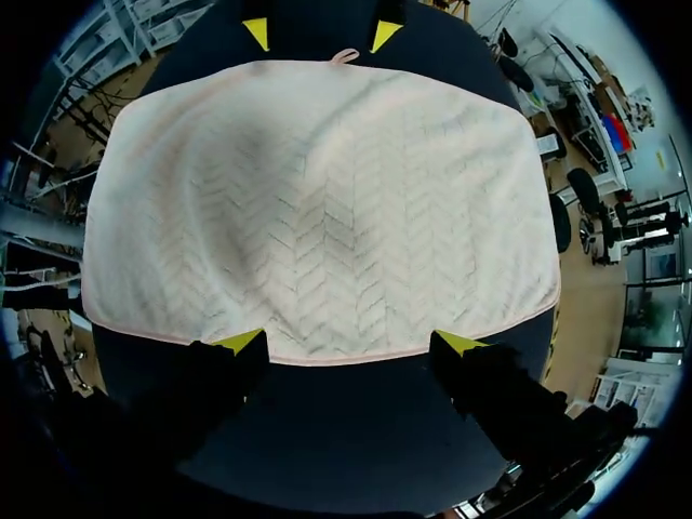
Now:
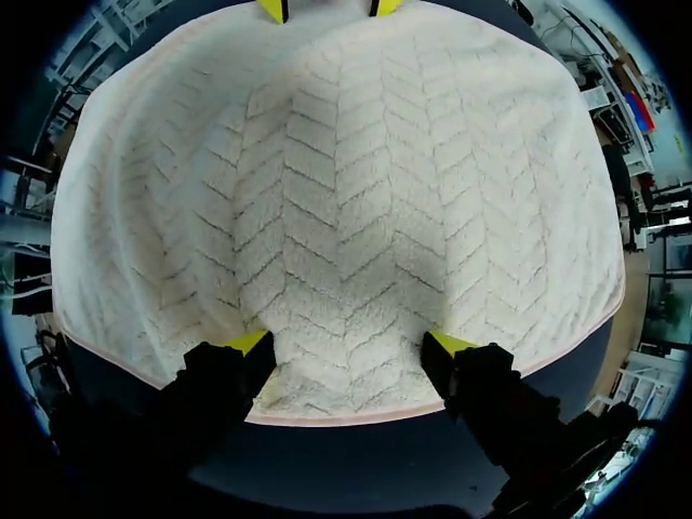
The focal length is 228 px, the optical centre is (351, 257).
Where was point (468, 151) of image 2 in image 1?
[427, 206]
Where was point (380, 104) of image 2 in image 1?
[377, 176]
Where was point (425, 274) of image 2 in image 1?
[398, 275]
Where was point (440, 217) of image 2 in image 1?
[407, 245]
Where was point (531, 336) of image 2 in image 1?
[467, 315]
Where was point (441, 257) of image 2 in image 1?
[407, 267]
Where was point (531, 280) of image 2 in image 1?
[464, 281]
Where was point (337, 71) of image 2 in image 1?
[352, 148]
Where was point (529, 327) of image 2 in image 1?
[464, 309]
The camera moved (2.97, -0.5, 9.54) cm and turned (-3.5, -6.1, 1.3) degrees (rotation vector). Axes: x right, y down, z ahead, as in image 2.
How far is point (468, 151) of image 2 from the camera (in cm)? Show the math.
Match in image 1: (427, 206)
Lens distortion: too large to triangulate
Estimated depth ≈ 11.0 cm
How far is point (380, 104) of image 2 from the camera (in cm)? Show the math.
Match in image 1: (377, 176)
Lens distortion: too large to triangulate
Estimated depth ≈ 11.1 cm
